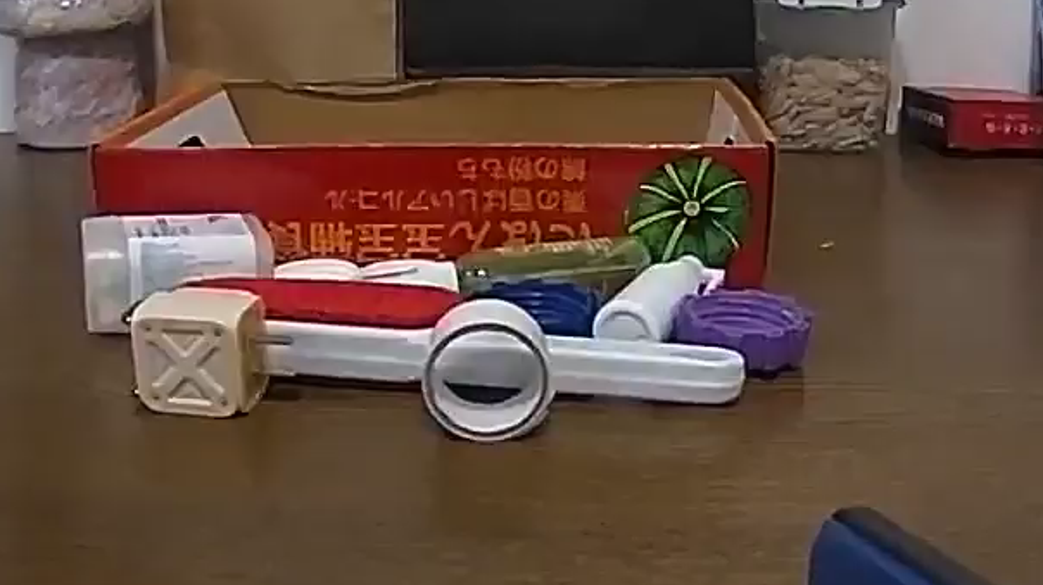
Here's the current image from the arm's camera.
Input: To slide the white bottle at pixel (x=130, y=257) toward the centre of the photo, which side of it should I push, left or right?
[1] left
[2] right
Output: 1
Input: After exchanging the two side halves of this picture, would the right half contain the beige cube plug?
[1] no
[2] yes
Output: 2
